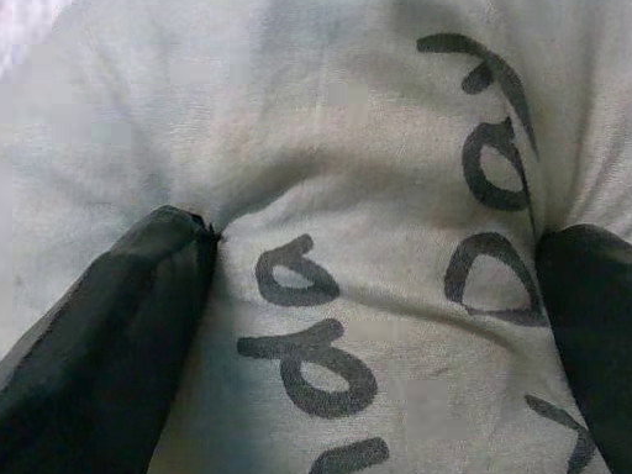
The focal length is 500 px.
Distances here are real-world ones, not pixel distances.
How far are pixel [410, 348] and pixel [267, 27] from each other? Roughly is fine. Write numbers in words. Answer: Six centimetres
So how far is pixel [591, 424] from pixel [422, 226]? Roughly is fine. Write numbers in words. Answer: Four centimetres
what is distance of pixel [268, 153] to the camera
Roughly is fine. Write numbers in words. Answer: Nine centimetres
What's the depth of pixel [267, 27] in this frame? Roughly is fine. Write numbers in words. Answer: Eight centimetres
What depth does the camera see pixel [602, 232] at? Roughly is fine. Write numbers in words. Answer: Nine centimetres
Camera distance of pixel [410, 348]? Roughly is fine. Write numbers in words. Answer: Eight centimetres
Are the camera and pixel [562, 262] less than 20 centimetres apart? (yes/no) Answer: Yes
